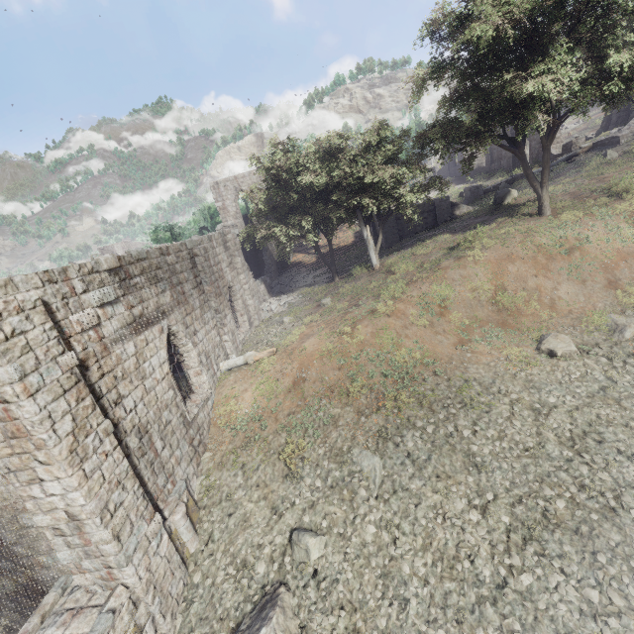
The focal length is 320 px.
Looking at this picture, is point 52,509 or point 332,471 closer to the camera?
point 52,509

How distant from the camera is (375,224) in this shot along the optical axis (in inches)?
1246

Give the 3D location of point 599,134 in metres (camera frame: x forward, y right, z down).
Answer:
(36.09, 32.20, -20.81)

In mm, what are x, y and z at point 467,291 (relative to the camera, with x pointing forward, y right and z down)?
(14914, 7061, -1188)

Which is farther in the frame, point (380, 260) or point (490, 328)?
point (380, 260)

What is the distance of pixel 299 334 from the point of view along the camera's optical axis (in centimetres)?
1542

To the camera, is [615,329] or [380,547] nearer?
[380,547]

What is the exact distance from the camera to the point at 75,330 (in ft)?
24.9

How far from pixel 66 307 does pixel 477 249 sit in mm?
16450

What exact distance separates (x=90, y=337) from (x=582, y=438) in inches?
539

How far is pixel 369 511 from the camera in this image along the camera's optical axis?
28.6 ft

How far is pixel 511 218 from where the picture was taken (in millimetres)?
19094

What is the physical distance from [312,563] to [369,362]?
660 cm

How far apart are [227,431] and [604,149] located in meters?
37.0

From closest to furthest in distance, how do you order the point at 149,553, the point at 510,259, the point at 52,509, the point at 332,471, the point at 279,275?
the point at 52,509 → the point at 149,553 → the point at 332,471 → the point at 510,259 → the point at 279,275

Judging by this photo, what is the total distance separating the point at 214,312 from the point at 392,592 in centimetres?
1239

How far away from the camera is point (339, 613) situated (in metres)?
7.23

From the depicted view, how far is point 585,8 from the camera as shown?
12609mm

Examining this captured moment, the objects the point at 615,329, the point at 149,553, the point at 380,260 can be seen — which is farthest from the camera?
the point at 380,260

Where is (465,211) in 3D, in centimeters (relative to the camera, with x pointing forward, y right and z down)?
(2744, 1282, -913)

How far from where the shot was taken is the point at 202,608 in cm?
813

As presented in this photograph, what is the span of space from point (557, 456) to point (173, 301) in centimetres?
1338

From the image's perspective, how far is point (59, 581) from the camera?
24.9 ft
